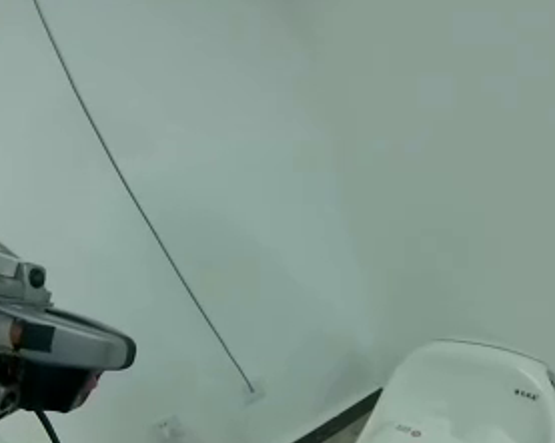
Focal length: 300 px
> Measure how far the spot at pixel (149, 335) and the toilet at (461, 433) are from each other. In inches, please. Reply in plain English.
Between the spot at pixel (149, 335) and the toilet at (461, 433), the distance is 34.7 in.
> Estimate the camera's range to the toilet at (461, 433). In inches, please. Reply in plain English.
The camera sees the toilet at (461, 433) at a depth of 19.3 in.
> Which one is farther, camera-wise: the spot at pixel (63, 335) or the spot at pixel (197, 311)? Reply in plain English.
Between the spot at pixel (63, 335) and the spot at pixel (197, 311), the more distant from the lens is the spot at pixel (197, 311).
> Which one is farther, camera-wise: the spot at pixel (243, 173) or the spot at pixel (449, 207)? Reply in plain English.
Of the spot at pixel (243, 173) and the spot at pixel (449, 207), the camera is farther from the spot at pixel (243, 173).
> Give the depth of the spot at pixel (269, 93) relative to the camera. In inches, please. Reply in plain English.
The range from the camera to the spot at pixel (269, 93) is 43.2 in.
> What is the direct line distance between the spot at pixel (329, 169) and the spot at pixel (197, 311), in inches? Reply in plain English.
The spot at pixel (197, 311) lies at a distance from the spot at pixel (329, 169) of about 27.8 in.
